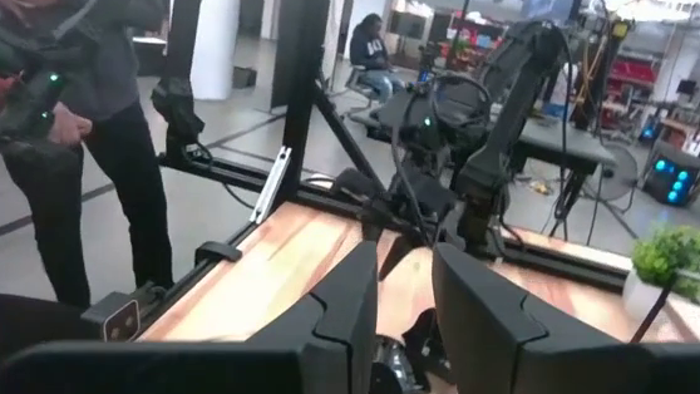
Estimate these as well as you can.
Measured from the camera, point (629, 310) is 64.0 cm away.
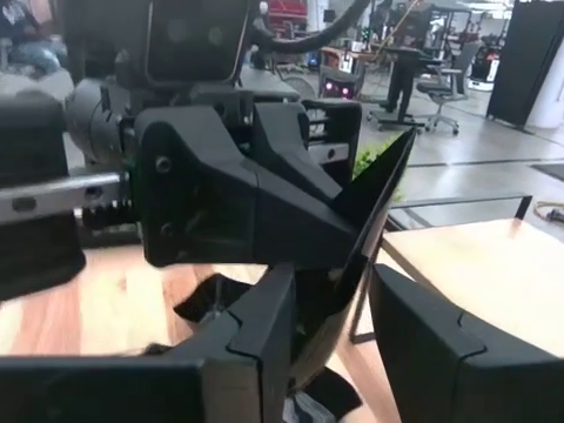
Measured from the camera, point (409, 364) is 7.7 cm away.
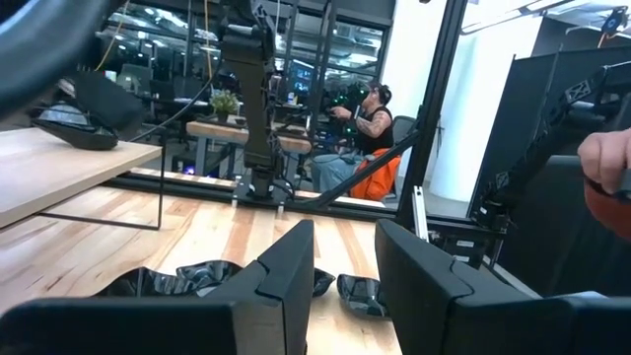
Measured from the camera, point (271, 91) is 64.3 cm away.
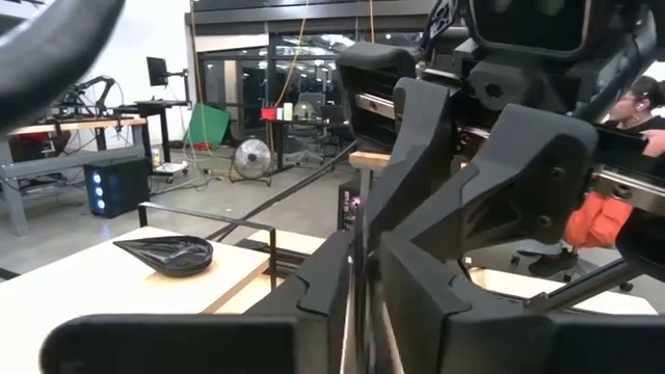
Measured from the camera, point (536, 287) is 57.6 cm away.
